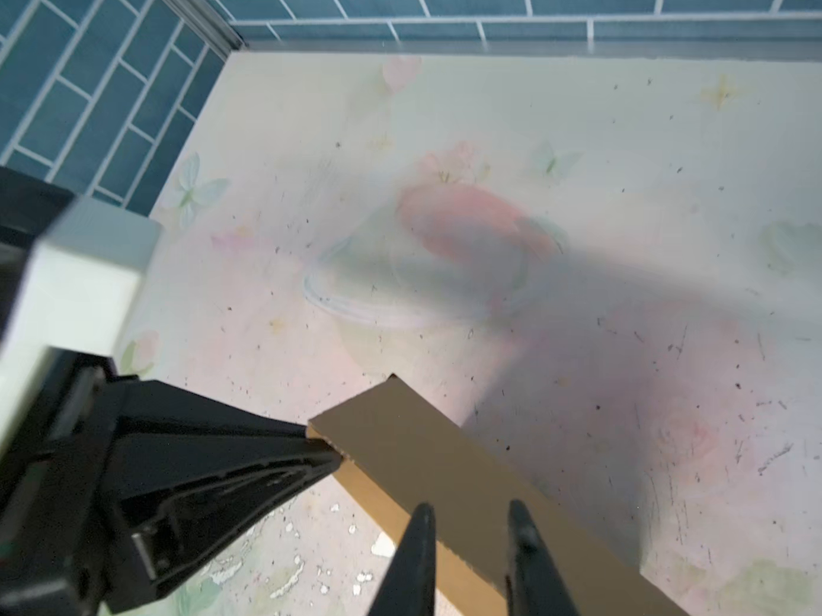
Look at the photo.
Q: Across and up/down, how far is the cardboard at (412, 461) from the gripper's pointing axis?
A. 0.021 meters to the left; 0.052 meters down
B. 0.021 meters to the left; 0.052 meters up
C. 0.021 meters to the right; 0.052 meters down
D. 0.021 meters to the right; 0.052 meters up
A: A
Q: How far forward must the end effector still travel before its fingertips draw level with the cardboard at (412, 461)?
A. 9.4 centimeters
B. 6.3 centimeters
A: B
